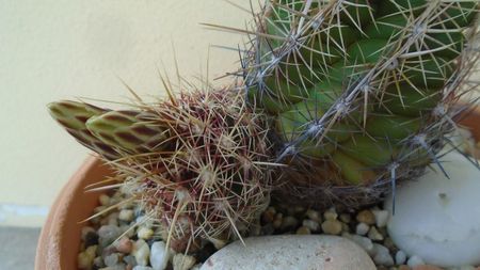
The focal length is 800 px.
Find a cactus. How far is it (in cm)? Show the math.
Location: (184, 161)
Endpoints: (51, 104), (269, 197)
Size in the image = √((269 − 51)² + (197 − 104)²) = 237 px
Physical size ≈ 7.1 cm
Distance from the camera = focal length × physical size / size in the image = 800 × 7.1 / 237 = 24.0 cm
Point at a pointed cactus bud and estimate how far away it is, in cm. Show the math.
Location: (128, 130)
Endpoints: (85, 124), (166, 137)
Size in the image = √((166 − 85)² + (137 − 124)²) = 82 px
Physical size ≈ 2.3 cm
Distance from the camera = focal length × physical size / size in the image = 800 × 2.3 / 82 = 22.4 cm
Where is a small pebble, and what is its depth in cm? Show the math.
Location: (362, 242)
Endpoints: (342, 234), (373, 250)
Size in the image = √((373 − 342)² + (250 − 234)²) = 35 px
Physical size ≈ 1.2 cm
Distance from the camera = focal length × physical size / size in the image = 800 × 1.2 / 35 = 27.4 cm
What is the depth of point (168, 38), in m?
0.372
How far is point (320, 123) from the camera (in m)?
0.232
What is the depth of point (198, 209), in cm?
23.8
